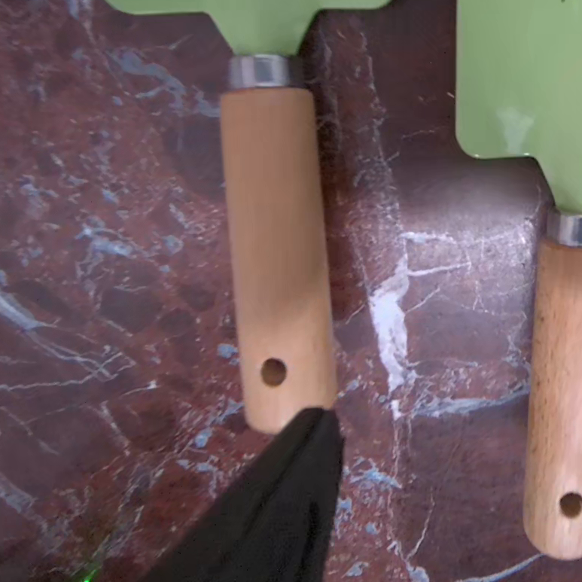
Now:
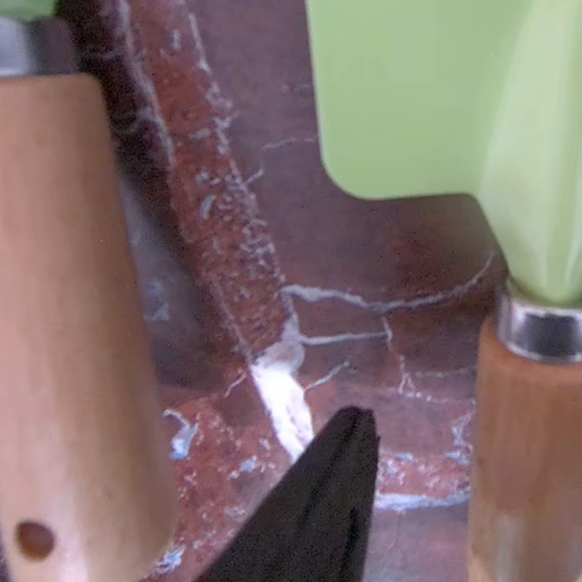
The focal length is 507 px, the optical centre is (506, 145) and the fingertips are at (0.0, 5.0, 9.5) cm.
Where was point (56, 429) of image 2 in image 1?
[296, 296]
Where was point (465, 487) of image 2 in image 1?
[514, 385]
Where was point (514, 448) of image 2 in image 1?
[567, 300]
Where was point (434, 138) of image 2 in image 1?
[518, 122]
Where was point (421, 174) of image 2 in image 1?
[509, 143]
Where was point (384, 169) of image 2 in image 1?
[490, 140]
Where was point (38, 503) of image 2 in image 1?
[279, 347]
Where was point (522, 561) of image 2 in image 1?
[571, 378]
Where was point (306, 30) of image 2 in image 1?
[453, 59]
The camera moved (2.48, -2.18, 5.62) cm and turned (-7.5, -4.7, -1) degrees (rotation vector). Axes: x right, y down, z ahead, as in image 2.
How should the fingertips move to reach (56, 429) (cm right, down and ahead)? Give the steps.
Match in image 1: (296, 296)
Lens distortion: small
Without the rotation = (296, 296) rotated by (7.5, 4.7, 1) degrees = (347, 220)
Shift in x = 347 − 56 = 291 px
Pixels from centre = 347 − 506 = -159 px
Depth = (focal length × move right − pixels from centre × move ahead) ÷ shift = (507 × 2.48 − (-159) × 5.62) ÷ 291 = (1257.36 − (-893.58)) ÷ 291 = 2150.94 ÷ 291 = 7.4 cm
Right of the camera ≈ -6.6 cm
Down from the camera ≈ 3.9 cm
Offset = (right, down, depth) − fingertips = (-6.6, 3.9, 7.4) − (0.0, 5.0, 9.5) = (-6.6, -1.1, -2.1) cm
Between the fingers? no
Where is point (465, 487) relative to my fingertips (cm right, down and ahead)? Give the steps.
Match in image 1: (514, 385)
Lens distortion: small
Without the rotation = (514, 385) rotated by (7.5, 4.7, 1) degrees = (551, 309)
Shift in y = 309 − 487 = -178 px
Pixels from centre = 309 − 145 = 164 px
Depth = (focal length × move down − pixels from centre × move ahead) ÷ shift = (507 × (-2.18) − 164 × 5.62) ÷ (-178) = (-1105.26 − 921.68) ÷ (-178) = -2026.94 ÷ (-178) = 11.4 cm
Right of the camera ≈ -0.9 cm
Down from the camera ≈ 7.2 cm
Offset = (right, down, depth) − fingertips = (-0.9, 7.2, 11.4) − (0.0, 5.0, 9.5) = (-0.9, 2.2, 1.9) cm
Between the fingers? no
